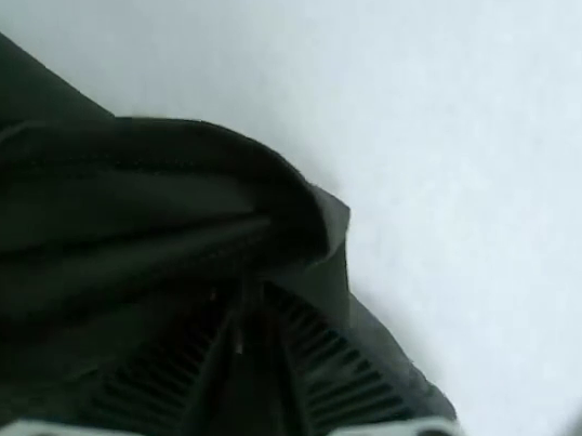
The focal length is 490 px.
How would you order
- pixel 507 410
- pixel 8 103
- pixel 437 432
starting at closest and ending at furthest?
pixel 437 432
pixel 8 103
pixel 507 410

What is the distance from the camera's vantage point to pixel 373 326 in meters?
0.138

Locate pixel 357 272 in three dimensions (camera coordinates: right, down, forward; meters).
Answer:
(0.018, 0.015, 0.136)

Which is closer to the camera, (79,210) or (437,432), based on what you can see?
(437,432)

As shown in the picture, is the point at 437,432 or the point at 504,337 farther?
the point at 504,337

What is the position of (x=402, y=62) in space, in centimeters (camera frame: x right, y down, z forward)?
(2.9, -4.0, 12.6)

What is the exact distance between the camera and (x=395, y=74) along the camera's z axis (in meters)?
0.126

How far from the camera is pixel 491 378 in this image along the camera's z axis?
0.474 feet

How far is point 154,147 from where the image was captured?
12.5 centimetres

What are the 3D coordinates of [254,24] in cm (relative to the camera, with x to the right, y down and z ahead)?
(-0.9, -4.8, 12.2)

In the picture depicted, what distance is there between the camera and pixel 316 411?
8.4 centimetres

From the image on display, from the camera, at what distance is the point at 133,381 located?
0.089 m

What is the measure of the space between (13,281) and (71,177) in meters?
0.033

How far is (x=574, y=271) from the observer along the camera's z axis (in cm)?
14.0

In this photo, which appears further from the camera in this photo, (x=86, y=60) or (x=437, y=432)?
(x=86, y=60)

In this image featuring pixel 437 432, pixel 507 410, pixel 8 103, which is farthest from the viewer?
pixel 507 410

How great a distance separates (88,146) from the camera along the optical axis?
0.124m

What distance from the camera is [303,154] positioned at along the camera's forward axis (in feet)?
0.421

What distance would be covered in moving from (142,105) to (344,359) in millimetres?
79

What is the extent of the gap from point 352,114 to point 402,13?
2.7cm

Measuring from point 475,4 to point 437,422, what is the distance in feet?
0.329

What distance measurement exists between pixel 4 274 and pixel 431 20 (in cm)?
12.9

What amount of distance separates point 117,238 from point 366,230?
0.221 ft
